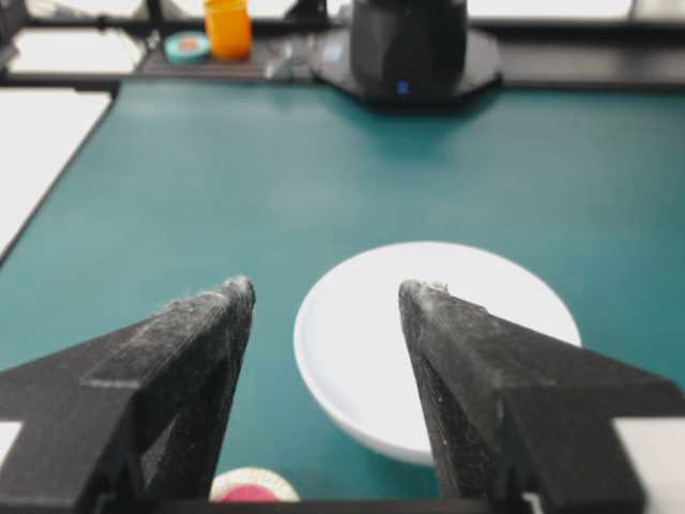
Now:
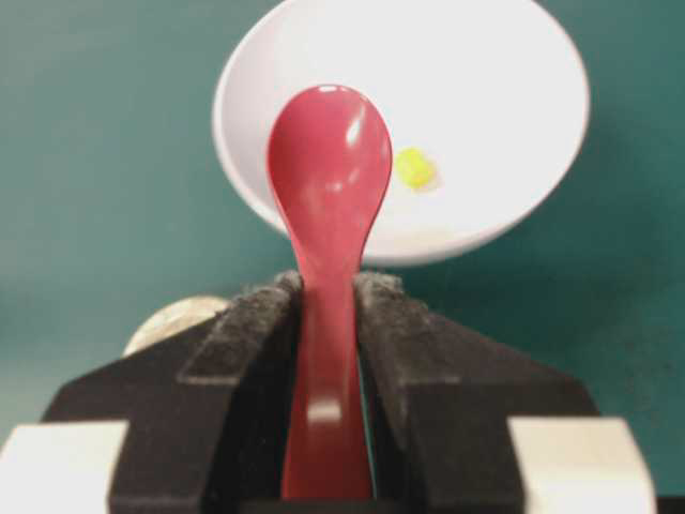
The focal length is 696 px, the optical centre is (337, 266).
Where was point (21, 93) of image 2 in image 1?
[141, 292]
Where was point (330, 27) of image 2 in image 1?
[393, 278]
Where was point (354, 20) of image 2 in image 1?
[413, 276]
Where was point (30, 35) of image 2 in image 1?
[157, 251]
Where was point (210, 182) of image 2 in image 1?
[278, 381]
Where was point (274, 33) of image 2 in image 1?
[352, 275]
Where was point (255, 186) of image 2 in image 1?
[321, 381]
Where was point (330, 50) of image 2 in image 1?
[391, 295]
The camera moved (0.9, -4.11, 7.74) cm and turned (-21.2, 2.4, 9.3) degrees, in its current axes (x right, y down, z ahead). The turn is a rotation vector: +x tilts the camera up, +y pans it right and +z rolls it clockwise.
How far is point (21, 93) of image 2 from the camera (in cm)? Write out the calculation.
In image 1: (141, 292)
Lens distortion: small
With the camera's turn undone = (141, 292) rotated by (21.2, -2.4, -9.3) degrees = (84, 62)
Parallax in x = 84 - 21 = 63 px
Pixels from centre = 84 - 337 = -253 px
Depth = (focal length * move right - pixels from centre * move ahead) / parallax = (696 * 0.9 - (-253) * 7.74) / 63 = (626.4 - (-1958.22)) / 63 = 2584.62 / 63 = 41.0 cm
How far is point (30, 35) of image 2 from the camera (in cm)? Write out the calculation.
In image 1: (157, 251)
Lens distortion: small
With the camera's turn undone = (157, 251) rotated by (21.2, -2.4, -9.3) degrees = (89, 14)
Parallax in x = 89 - 30 = 59 px
Pixels from centre = 89 - 337 = -248 px
Depth = (focal length * move right - pixels from centre * move ahead) / parallax = (696 * 0.9 - (-248) * 7.74) / 59 = (626.4 - (-1919.52)) / 59 = 2545.92 / 59 = 43.2 cm
